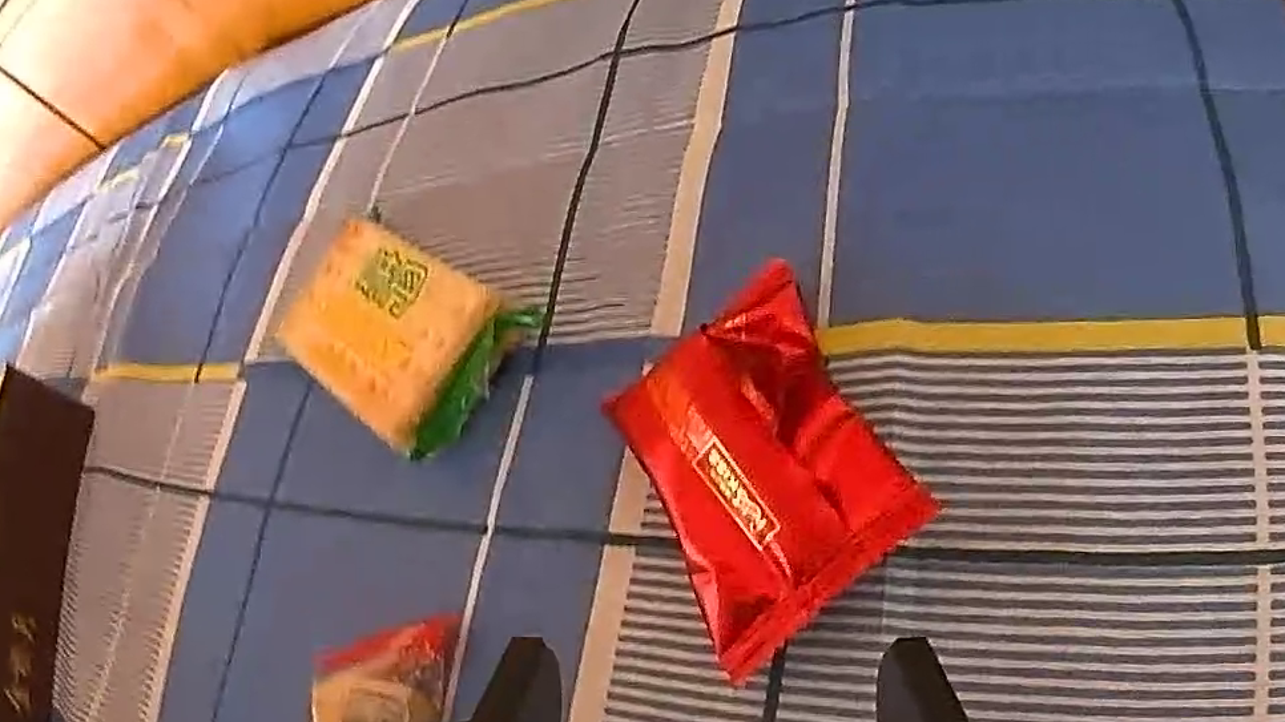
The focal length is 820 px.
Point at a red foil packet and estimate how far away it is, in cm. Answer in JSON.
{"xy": [782, 496], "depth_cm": 15.0}
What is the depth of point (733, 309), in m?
0.174
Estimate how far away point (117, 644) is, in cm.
24.1
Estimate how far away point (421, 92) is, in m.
0.287
